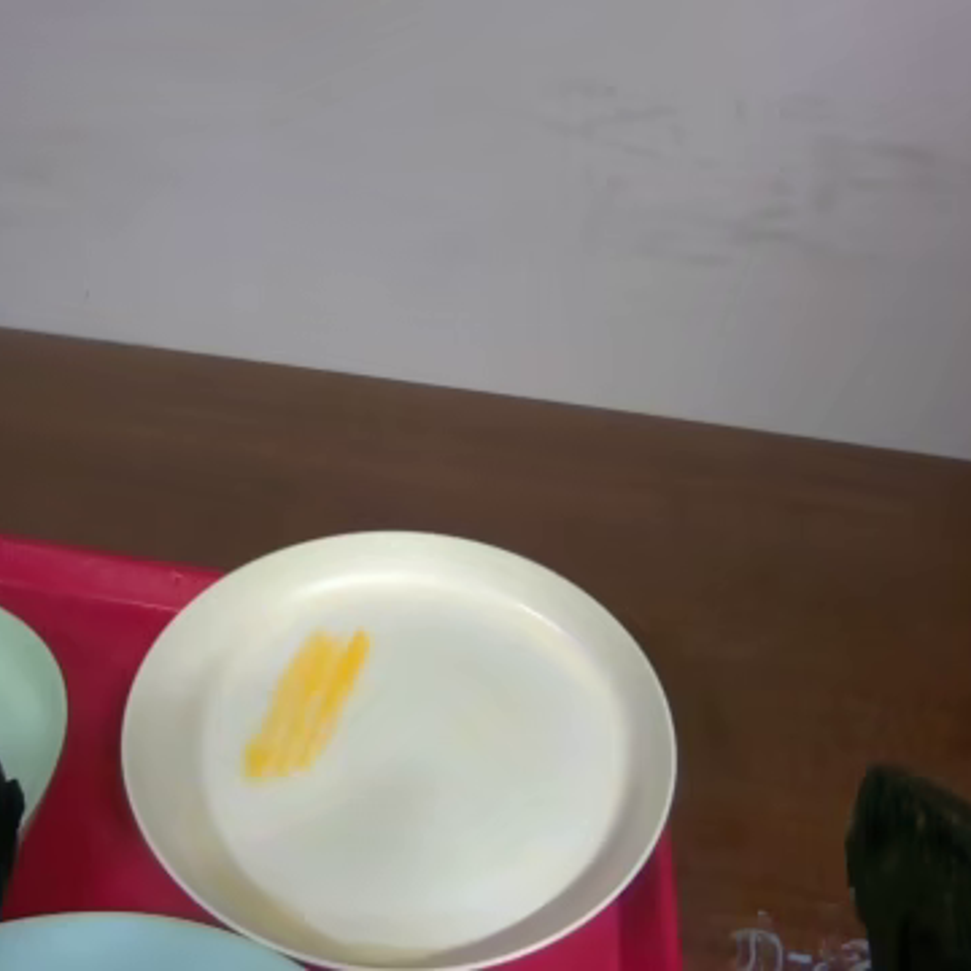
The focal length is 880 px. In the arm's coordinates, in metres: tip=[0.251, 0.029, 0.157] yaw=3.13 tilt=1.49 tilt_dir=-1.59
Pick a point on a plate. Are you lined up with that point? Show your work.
Plate: at (400, 726)
Going straight down, the gripper lands: below the picture
Error right in the picture ≈ 0.001 m
Error up in the picture ≈ 0.170 m
Picture right, in the arm's axes = (cos(yaw), sin(yaw)) = (cos(3.13), sin(3.13)) = (-1.000, 0.012)
Picture up, in the arm's axes = (-sin(yaw), cos(yaw)) = (-0.012, -1.000)
Move = error right · picture right + error up · picture up = 0.001 · (-1.000, 0.012) + 0.170 · (-0.012, -1.000) = (-0.003, -0.170) m
Goal = tip + move = (0.251, 0.029) + (-0.003, -0.170) = (0.248, -0.141) m
Length of the move = √((-0.003)² + (-0.170)²) = 0.170 m
Lined up (within 0.02 m)? 0.170 ≥ 0.02, so no
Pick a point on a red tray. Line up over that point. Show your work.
Red tray: at (95, 602)
Going straight down, the gripper lands: below the picture
Error right in the picture ≈ -0.134 m
Error up in the picture ≈ 0.239 m
Picture right, in the arm's axes = (cos(yaw), sin(yaw)) = (cos(3.13), sin(3.13)) = (-1.000, 0.012)
Picture up, in the arm's axes = (-sin(yaw), cos(yaw)) = (-0.012, -1.000)
Move = error right · picture right + error up · picture up = -0.134 · (-1.000, 0.012) + 0.239 · (-0.012, -1.000) = (0.131, -0.241) m
Goal = tip + move = (0.251, 0.029) + (0.131, -0.241) = (0.382, -0.212) m
Length of the move = √(0.131² + (-0.241)²) = 0.274 m
Lined up already (within 0.02 m)? 0.274 ≥ 0.02, so no
